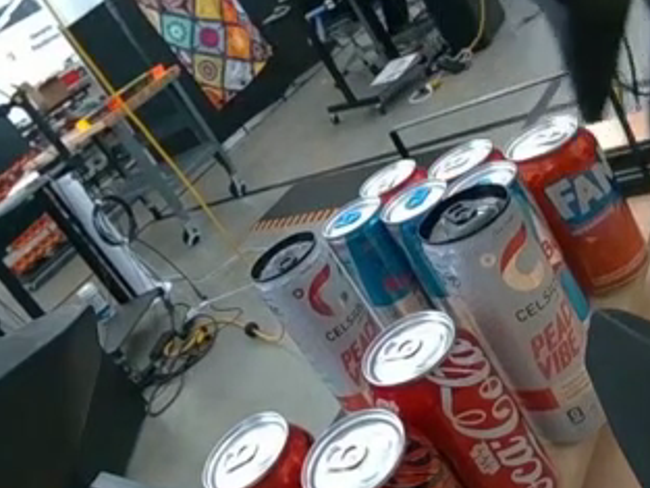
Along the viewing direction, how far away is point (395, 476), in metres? 0.293 metres from the camera.
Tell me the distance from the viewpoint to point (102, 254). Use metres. That's 3.469 metres.
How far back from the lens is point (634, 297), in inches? It's about 19.8 inches away.
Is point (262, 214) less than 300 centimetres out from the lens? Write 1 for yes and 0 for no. 0
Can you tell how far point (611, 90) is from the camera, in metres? Its depth is about 0.320 metres.
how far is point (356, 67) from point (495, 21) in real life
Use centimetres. Straight line: 105.7 centimetres.
